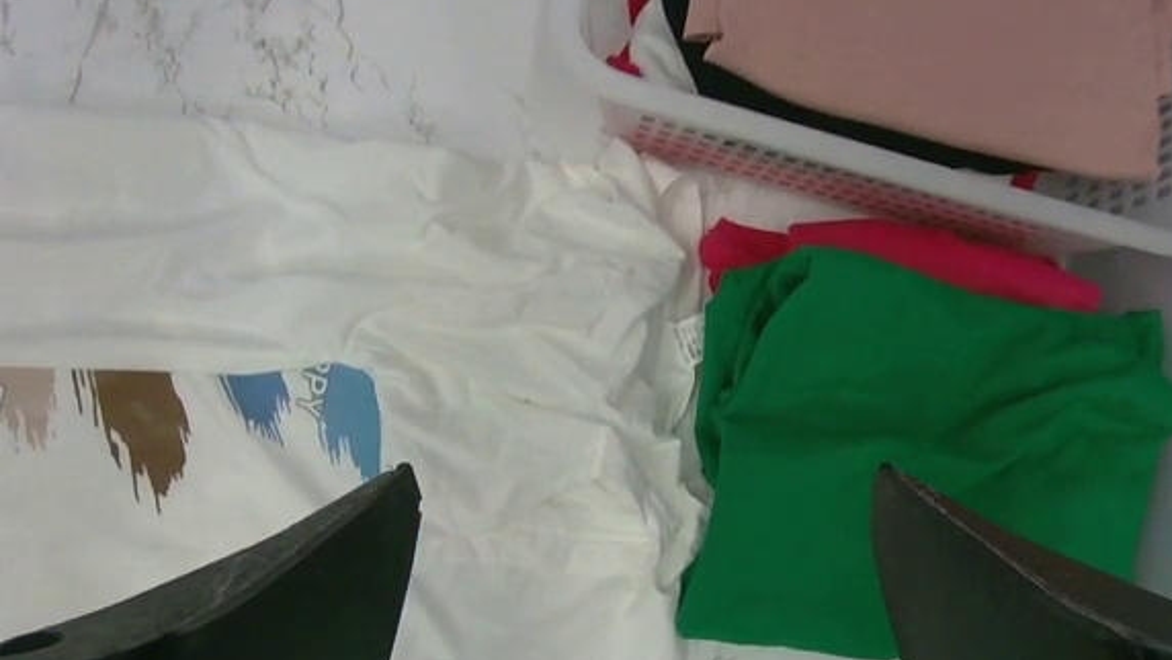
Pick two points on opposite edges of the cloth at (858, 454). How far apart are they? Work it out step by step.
Real span ~ 24.3 cm
Opposite edges: (696, 435), (1152, 490)
Apparent span = sqrt((1152 - 696)**2 + (490 - 435)**2) = 459 px
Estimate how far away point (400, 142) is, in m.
0.413
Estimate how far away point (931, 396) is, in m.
0.394
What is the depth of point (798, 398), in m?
0.387
